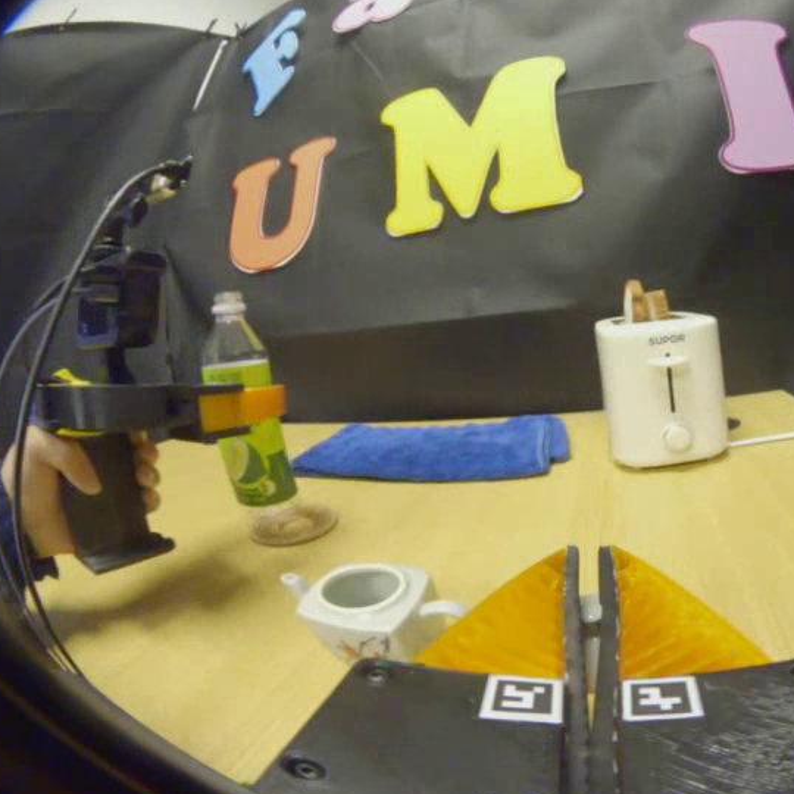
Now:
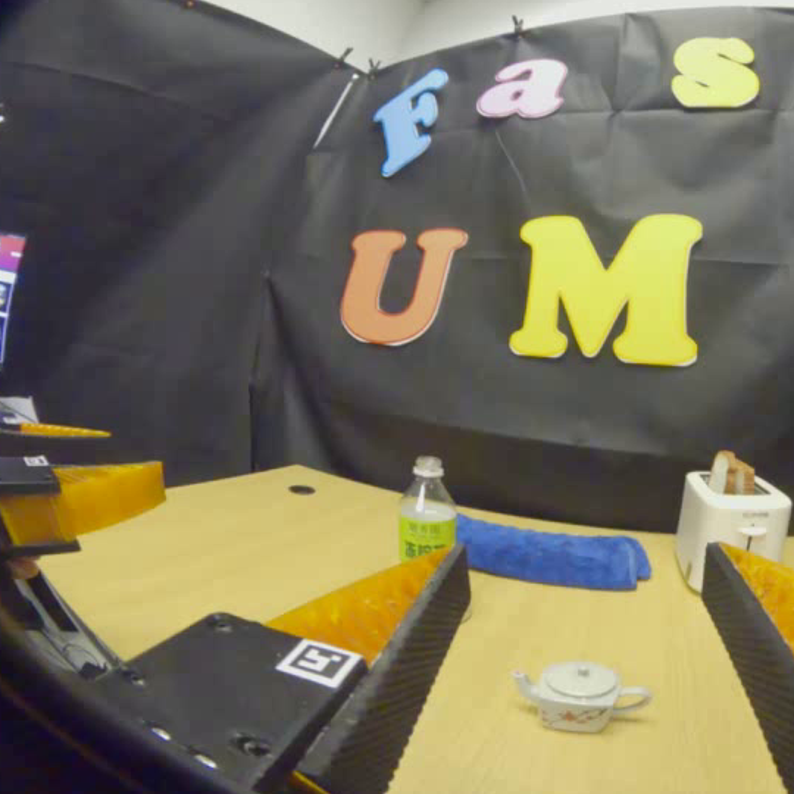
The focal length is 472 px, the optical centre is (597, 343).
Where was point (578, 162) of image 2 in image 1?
[432, 40]
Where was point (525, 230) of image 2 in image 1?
[385, 113]
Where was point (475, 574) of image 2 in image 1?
[354, 482]
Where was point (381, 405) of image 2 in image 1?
[278, 332]
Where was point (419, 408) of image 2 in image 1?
[310, 321]
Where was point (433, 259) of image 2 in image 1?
[305, 171]
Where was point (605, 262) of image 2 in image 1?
[467, 119]
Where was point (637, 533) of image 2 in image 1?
[567, 413]
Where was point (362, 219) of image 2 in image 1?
[239, 160]
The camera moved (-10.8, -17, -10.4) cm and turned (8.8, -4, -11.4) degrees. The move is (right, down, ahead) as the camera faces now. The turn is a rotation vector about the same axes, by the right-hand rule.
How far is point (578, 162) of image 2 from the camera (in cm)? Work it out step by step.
Same point in image 1: (432, 40)
Lens distortion: too large to triangulate
Depth ~ 93.8 cm
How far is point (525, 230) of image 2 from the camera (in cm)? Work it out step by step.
Same point in image 1: (385, 113)
Lens distortion: too large to triangulate
Depth ~ 93.4 cm
